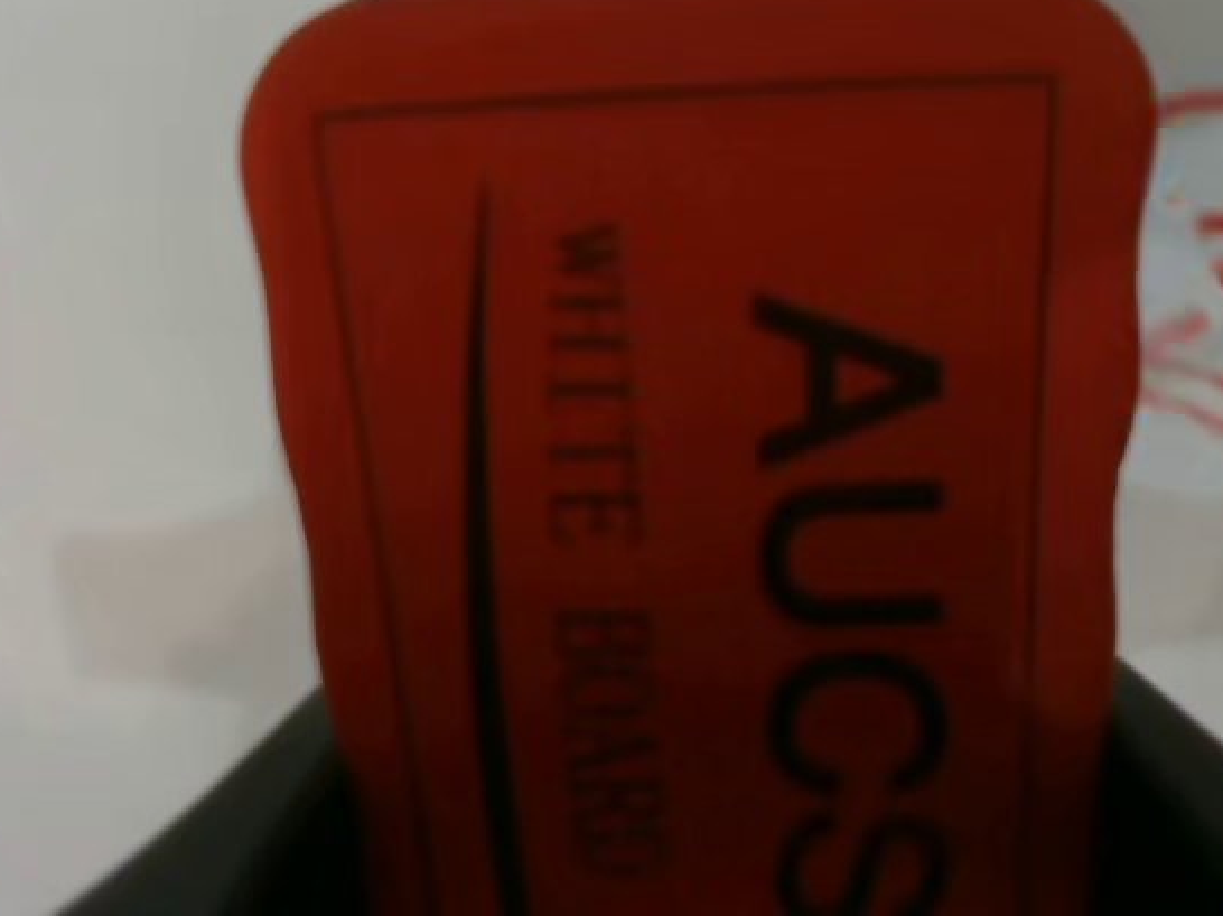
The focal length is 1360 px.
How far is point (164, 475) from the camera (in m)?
0.196
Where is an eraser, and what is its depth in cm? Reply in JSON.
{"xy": [706, 449], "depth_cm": 9.2}
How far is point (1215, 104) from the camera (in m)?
0.190
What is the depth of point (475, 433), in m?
0.091
